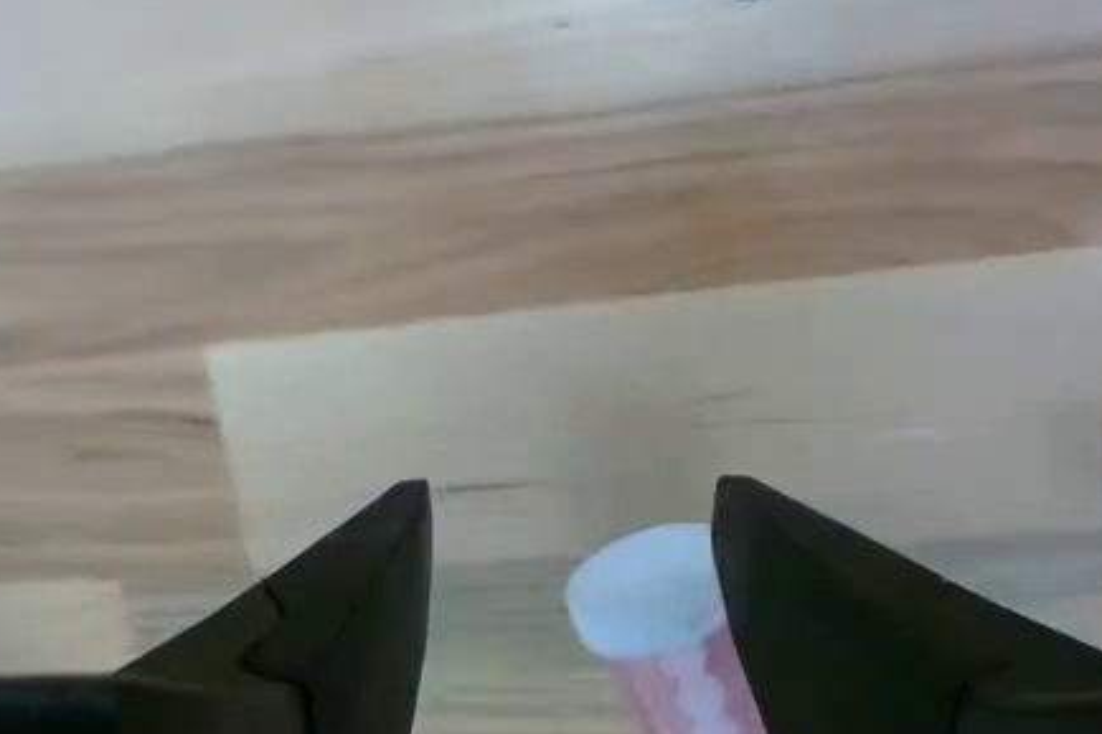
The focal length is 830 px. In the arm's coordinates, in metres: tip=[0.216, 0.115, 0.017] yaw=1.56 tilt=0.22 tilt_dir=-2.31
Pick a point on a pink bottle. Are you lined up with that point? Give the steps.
Pink bottle: pixel (643, 590)
Going straight down, the gripper lands at: (585, 452)
Offset right in the picture: about 0.010 m
Offset up in the picture: about -0.024 m
Picture right, in the arm's axes = (cos(yaw), sin(yaw)) = (cos(1.56), sin(1.56)) = (0.011, 1.000)
Picture up, in the arm's axes = (-sin(yaw), cos(yaw)) = (-1.000, 0.011)
Move = offset right * picture right + offset up * picture up = 0.010 * (0.011, 1.000) + (-0.024) * (-1.000, 0.011) = (0.024, 0.010) m
New position = tip + move = (0.216, 0.115) + (0.024, 0.010) = (0.240, 0.125) m
Distance to move = sqrt(0.024^2 + 0.010^2) = 0.026 m
Lined up (within 0.02 m)? 0.026 >= 0.02, so no
